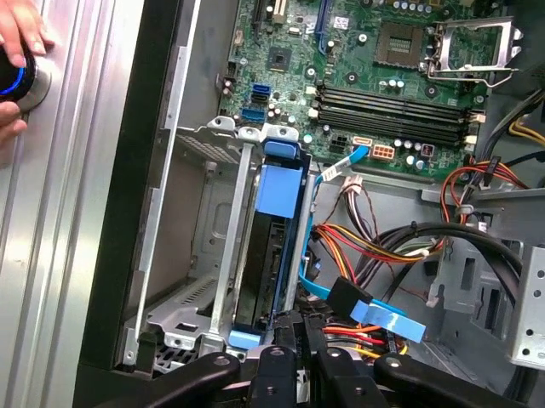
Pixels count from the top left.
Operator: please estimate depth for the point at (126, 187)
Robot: 0.172 meters
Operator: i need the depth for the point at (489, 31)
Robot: 0.306 meters
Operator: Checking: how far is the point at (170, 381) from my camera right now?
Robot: 0.094 meters
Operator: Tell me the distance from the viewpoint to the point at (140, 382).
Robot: 0.171 meters
